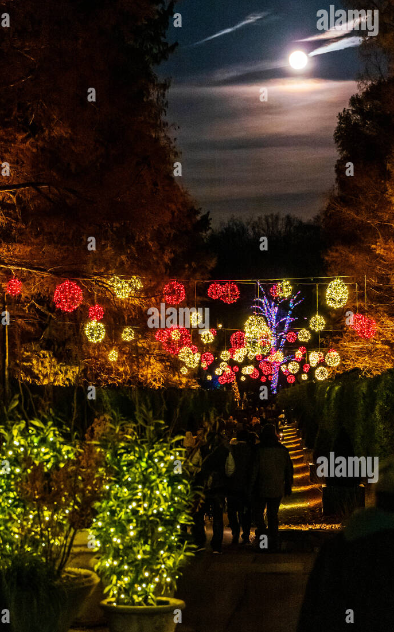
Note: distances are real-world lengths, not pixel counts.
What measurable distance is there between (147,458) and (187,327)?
22573 millimetres

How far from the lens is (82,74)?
634 inches

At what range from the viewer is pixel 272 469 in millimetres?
14808

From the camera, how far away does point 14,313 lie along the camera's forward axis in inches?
881

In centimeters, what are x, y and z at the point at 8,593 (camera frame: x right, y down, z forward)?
(-157, 231, 762)

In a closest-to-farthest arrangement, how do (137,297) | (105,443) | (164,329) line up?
(105,443), (137,297), (164,329)

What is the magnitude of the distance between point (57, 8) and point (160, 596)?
9.61 metres

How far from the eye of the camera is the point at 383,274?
33991 millimetres

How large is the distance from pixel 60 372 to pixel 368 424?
30.1 feet

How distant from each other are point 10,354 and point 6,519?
15077mm

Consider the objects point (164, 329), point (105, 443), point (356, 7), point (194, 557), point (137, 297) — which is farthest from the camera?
point (164, 329)

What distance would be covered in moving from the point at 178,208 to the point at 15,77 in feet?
26.8

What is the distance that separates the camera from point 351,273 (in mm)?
36230

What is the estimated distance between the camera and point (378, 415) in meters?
18.9

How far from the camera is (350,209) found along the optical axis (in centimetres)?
3596

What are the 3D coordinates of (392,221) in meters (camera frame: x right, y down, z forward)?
(6.80, -3.28, 32.48)

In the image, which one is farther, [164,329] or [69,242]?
[164,329]

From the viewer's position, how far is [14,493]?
8018mm

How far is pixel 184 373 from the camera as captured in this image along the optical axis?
36163 millimetres

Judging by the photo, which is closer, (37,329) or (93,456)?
(93,456)

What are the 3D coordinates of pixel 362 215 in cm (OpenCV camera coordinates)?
(601, -364, 3389)

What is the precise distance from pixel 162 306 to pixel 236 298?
10529 mm
